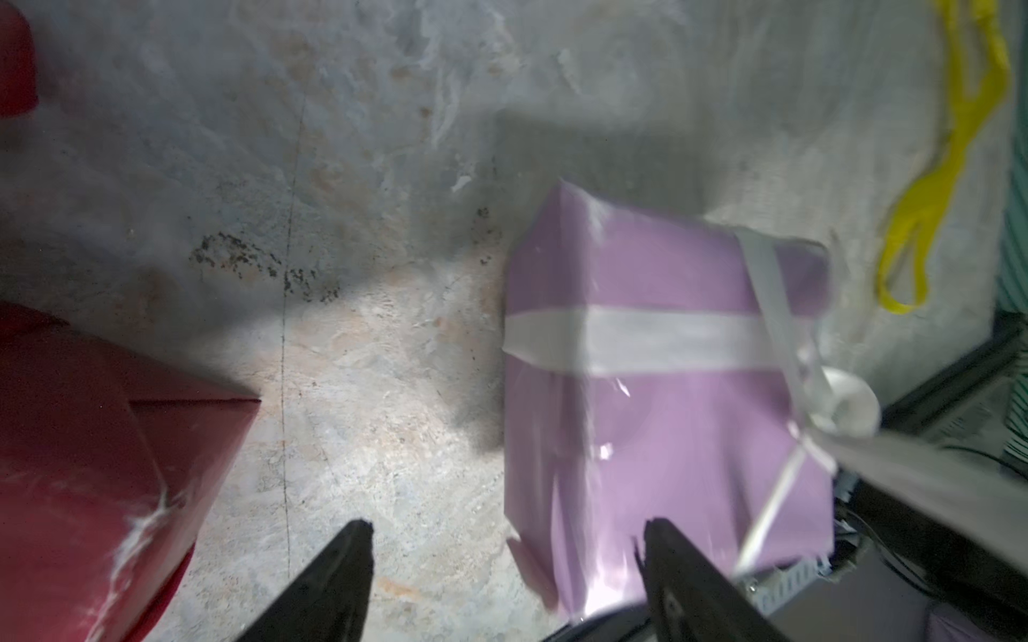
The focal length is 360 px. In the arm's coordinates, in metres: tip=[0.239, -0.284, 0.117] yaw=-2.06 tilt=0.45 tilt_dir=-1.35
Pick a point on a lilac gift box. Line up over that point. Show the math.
Lilac gift box: pixel (648, 393)
Where the gripper would land: (437, 388)
Error right in the image: about 0.063 m
Error up in the image: about 0.020 m
Image right, in the arm's axes = (cos(yaw), sin(yaw)) = (cos(-2.06), sin(-2.06)) = (-0.470, -0.883)
Image up, in the arm's axes = (-sin(yaw), cos(yaw)) = (0.883, -0.470)
Move = error right * image right + error up * image up = 0.063 * (-0.470, -0.883) + 0.020 * (0.883, -0.470) = (-0.012, -0.065) m
New position = tip + move = (0.239, -0.284) + (-0.012, -0.065) = (0.227, -0.349) m
Distance to move = sqrt((-0.012)^2 + (-0.065)^2) = 0.066 m
Lined up before moving (within 0.02 m)? 0.066 >= 0.02, so no
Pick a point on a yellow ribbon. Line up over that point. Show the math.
Yellow ribbon: pixel (919, 212)
Where the gripper would land: (437, 388)
Error right in the image: about 0.410 m
Error up in the image: about 0.102 m
Image right, in the arm's axes = (cos(yaw), sin(yaw)) = (cos(-2.06), sin(-2.06)) = (-0.470, -0.883)
Image up, in the arm's axes = (-sin(yaw), cos(yaw)) = (0.883, -0.470)
Move = error right * image right + error up * image up = 0.410 * (-0.470, -0.883) + 0.102 * (0.883, -0.470) = (-0.103, -0.410) m
New position = tip + move = (0.239, -0.284) + (-0.103, -0.410) = (0.136, -0.694) m
Distance to move = sqrt((-0.103)^2 + (-0.410)^2) = 0.423 m
Lined up before moving (within 0.02 m)? 0.423 >= 0.02, so no
